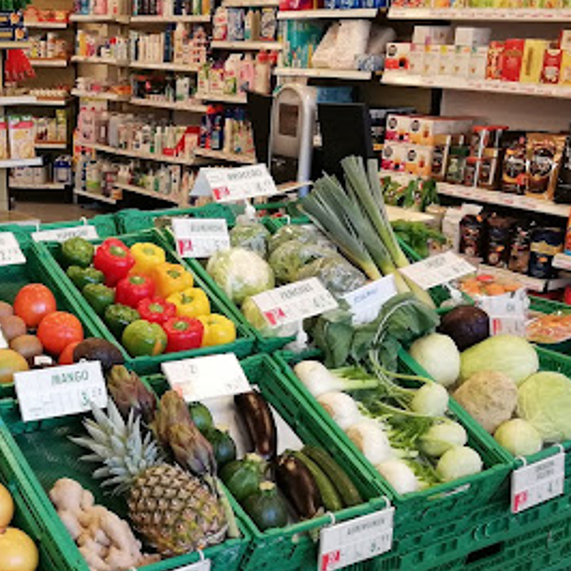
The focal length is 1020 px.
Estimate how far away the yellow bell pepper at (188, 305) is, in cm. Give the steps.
Edges: (166, 300), (209, 301)
Actual size ≈ 11.3 cm
Size in the image = √((209 − 166)² + (301 − 300)²) = 43 px
Depth = focal length × actual size / size in the image = 1020 × 11.3 / 43 = 268.0 cm
